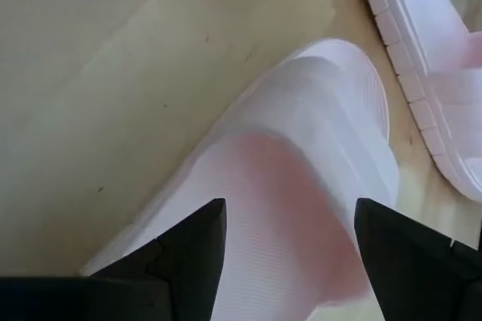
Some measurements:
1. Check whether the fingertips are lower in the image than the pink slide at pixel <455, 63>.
Yes.
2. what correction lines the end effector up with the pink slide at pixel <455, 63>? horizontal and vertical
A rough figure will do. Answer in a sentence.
The offset is 14 cm right and 4 cm up.
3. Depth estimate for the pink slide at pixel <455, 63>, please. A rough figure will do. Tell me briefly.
Depth: 25 cm.
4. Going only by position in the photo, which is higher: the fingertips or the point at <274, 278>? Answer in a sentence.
The fingertips are higher in the photo.
